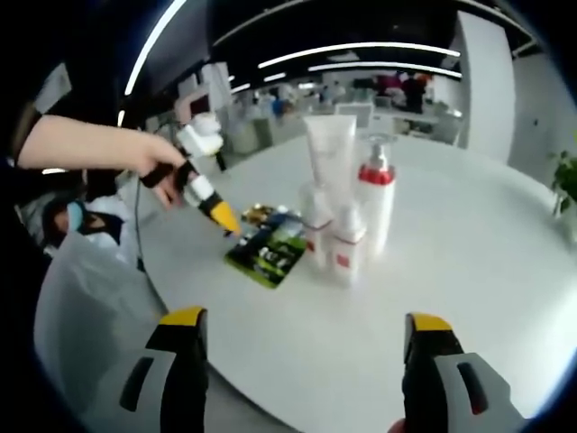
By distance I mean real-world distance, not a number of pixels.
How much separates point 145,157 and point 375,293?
35.9cm

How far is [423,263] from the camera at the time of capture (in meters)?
0.227

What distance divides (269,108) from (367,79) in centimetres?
203.4

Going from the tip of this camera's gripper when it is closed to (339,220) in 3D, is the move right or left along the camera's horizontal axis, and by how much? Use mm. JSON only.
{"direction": "right", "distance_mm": 26}

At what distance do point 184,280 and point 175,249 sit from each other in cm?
10.7

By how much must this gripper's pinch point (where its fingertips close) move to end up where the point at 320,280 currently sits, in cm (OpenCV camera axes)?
(1.6, 1.6, 11.1)

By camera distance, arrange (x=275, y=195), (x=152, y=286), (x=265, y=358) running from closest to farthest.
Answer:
(x=265, y=358), (x=152, y=286), (x=275, y=195)

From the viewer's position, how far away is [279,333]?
18.8 centimetres

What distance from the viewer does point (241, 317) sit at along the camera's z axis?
0.208m

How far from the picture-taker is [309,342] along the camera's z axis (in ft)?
0.576

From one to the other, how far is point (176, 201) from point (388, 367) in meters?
0.364

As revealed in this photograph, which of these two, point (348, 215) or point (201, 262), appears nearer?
point (348, 215)

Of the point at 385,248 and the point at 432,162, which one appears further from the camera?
the point at 432,162

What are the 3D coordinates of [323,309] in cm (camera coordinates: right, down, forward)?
(2.7, 9.7, 20.5)

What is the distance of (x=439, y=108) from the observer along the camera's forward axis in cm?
220.9

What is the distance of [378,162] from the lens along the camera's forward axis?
0.179 metres

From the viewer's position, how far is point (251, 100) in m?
3.060

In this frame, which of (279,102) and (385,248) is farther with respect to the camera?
(279,102)

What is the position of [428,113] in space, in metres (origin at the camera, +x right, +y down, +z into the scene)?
(2.229, -1.952, 2.311)

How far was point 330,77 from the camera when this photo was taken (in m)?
2.895

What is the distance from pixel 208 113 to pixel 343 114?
5.429 feet

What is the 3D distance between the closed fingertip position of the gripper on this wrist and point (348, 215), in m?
0.083

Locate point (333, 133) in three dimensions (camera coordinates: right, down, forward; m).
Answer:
(0.037, -0.102, 0.192)

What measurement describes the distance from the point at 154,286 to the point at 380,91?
4092mm

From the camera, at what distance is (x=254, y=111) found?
2.802 meters

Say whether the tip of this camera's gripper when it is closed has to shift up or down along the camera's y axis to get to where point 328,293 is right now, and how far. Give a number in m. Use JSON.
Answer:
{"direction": "down", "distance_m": 0.027}

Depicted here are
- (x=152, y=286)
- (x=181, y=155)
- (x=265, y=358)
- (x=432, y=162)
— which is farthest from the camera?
(x=432, y=162)
